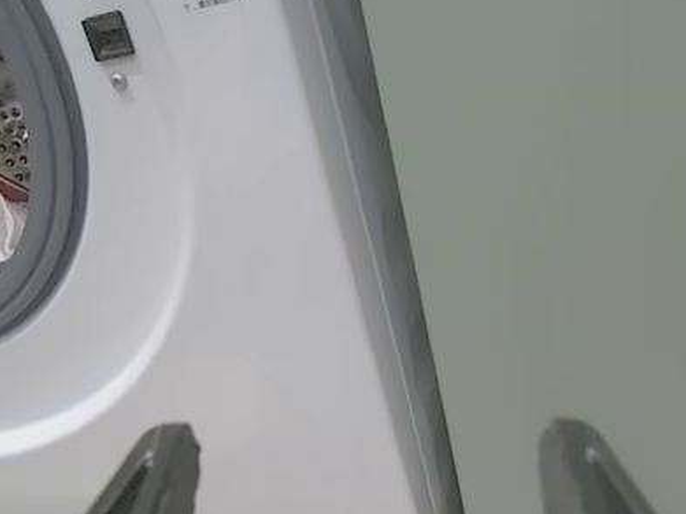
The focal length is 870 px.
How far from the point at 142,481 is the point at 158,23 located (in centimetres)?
41.0

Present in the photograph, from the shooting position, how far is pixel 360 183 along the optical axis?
0.498 meters

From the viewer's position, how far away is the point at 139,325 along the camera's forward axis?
56.4 centimetres

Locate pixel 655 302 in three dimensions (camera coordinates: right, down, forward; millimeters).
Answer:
(184, 27, 503)

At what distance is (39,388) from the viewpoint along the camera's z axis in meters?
0.605

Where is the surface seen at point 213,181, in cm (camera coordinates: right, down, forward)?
(-7.2, -4.0, 49.1)

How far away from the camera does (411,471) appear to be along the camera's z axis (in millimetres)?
582

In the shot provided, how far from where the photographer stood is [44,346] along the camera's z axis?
0.589 m

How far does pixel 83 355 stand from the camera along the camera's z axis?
58.4 centimetres

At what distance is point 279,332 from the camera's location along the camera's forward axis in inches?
20.91

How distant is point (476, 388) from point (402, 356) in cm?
5.2

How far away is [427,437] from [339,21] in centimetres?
28.8

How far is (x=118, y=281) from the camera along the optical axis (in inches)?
21.81

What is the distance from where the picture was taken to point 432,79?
18.26 inches

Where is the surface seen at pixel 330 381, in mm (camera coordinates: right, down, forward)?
(-8, 80, 545)

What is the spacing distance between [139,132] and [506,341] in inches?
9.81
